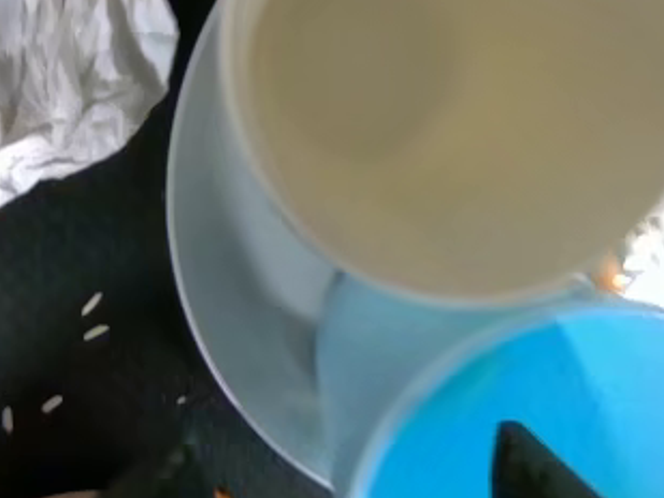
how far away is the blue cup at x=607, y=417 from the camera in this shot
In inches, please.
5.0
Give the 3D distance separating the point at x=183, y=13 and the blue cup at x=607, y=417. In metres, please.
0.136
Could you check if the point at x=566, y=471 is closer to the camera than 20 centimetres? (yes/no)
Yes
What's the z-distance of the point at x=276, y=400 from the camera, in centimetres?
19.4
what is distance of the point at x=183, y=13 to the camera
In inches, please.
6.9
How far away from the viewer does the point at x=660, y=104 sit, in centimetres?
11.4
